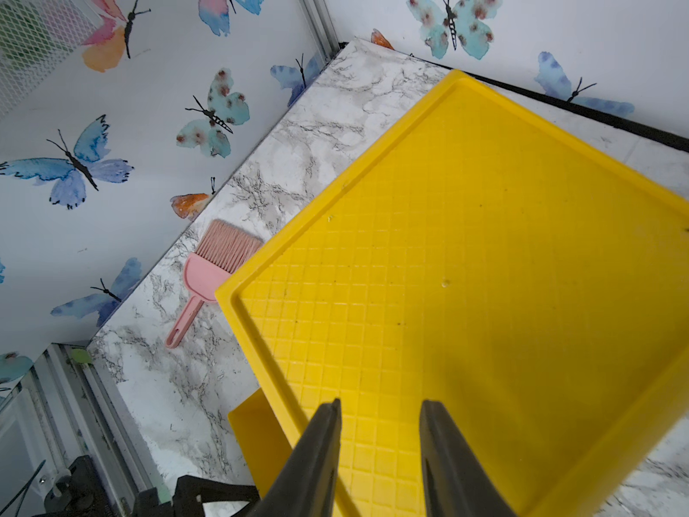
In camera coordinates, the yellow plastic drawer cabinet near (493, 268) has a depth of 5.3 inches.
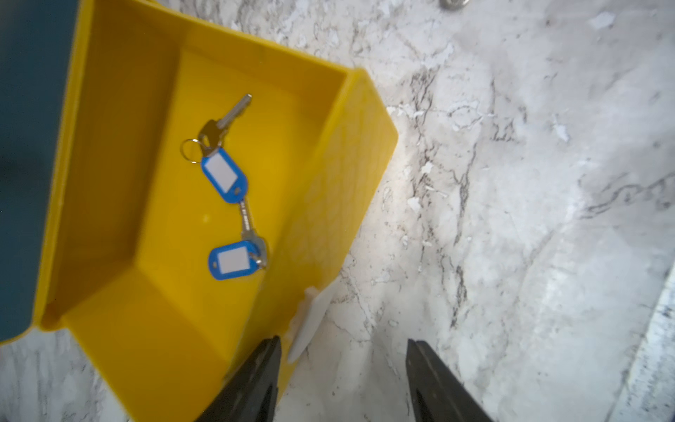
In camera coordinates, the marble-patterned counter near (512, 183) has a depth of 4.3 inches.
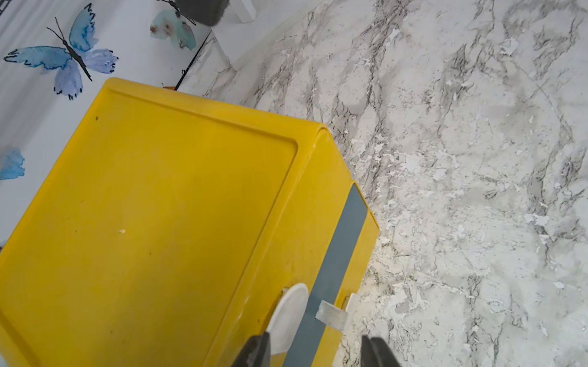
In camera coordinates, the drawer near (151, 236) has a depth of 6.5 inches.
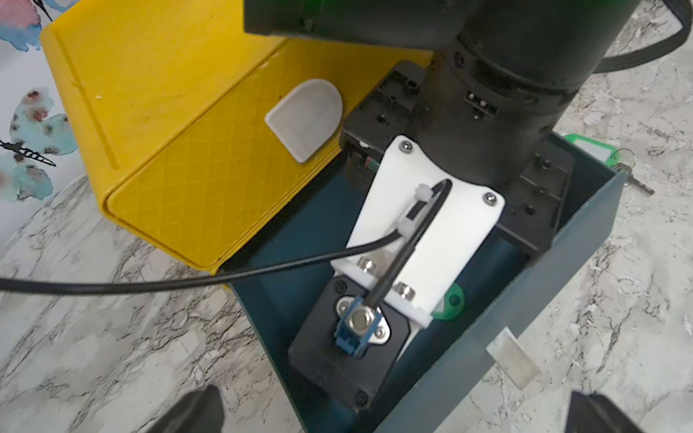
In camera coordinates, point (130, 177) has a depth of 7.6 inches.
